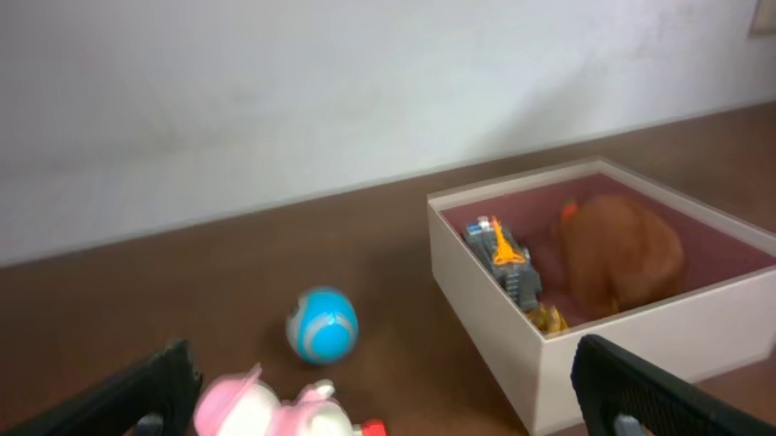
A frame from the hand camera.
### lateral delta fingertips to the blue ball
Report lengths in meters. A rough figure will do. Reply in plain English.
Laterally, the blue ball lies away from the gripper tips by 0.05 m to the left.

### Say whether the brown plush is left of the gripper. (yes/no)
no

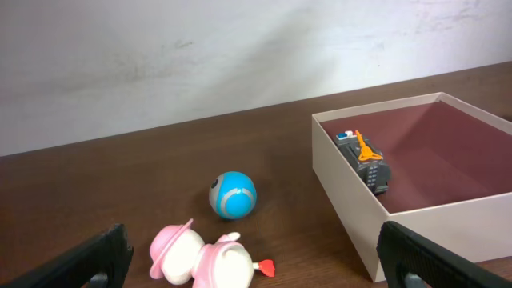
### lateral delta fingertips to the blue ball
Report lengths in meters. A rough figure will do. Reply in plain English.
Laterally, the blue ball lies away from the gripper tips by 0.03 m to the left.

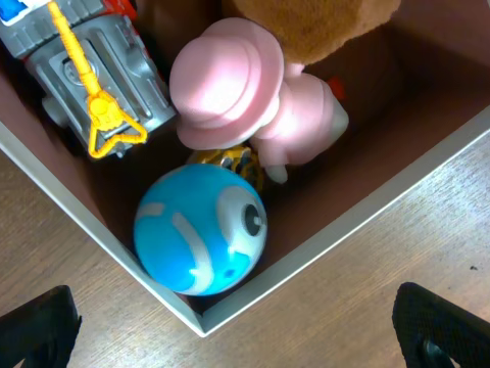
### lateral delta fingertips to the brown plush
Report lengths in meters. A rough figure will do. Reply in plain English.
Laterally, the brown plush lies away from the gripper tips by 0.03 m to the right.

